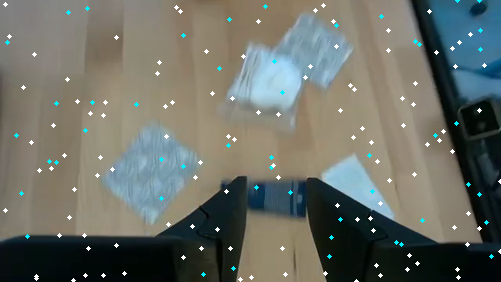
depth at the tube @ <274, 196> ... 28.3 cm
